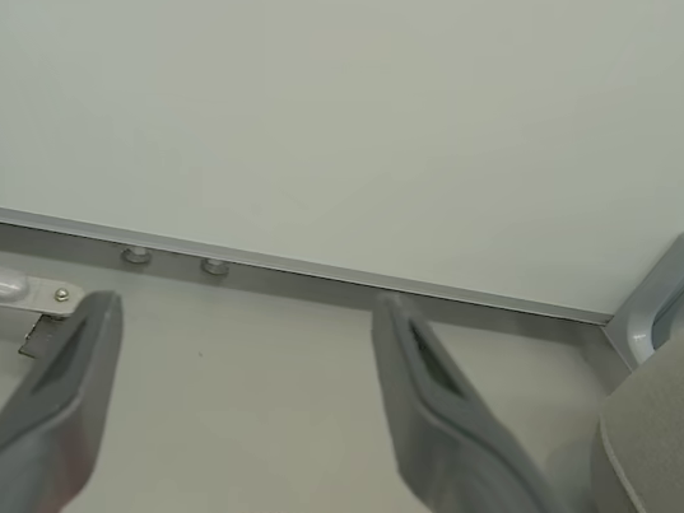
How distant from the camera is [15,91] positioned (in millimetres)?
568

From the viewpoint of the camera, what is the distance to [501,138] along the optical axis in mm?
713

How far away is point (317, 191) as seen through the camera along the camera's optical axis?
2.336 feet

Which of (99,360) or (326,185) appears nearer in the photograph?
(99,360)

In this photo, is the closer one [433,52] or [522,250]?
[433,52]

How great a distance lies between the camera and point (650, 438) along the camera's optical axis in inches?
23.72

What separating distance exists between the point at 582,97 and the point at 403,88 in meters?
0.193

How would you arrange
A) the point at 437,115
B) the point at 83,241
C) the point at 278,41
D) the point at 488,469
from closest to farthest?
the point at 488,469 < the point at 278,41 < the point at 437,115 < the point at 83,241

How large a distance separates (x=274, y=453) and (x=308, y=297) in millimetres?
267

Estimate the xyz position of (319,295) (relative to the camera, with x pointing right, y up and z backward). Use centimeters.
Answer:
(-3.1, -5.4, -85.8)

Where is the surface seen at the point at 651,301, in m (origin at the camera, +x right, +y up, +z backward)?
(0.407, -0.060, -0.899)

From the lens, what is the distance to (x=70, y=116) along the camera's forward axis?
1.957 ft

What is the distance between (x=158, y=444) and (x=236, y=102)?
0.354 metres

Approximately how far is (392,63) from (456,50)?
0.205 ft

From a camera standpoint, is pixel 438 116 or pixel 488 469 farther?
pixel 438 116

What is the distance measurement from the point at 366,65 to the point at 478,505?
0.598 m

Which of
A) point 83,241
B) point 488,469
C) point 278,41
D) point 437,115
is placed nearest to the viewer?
point 488,469

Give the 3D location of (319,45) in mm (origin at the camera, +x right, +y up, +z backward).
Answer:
(-22, 204, -607)

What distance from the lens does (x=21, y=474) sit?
0.065m

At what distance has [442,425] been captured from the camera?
0.082 m

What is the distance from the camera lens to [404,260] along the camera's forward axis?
2.627 feet

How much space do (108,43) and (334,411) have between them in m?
0.455

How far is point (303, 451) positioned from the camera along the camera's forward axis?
25.47 inches
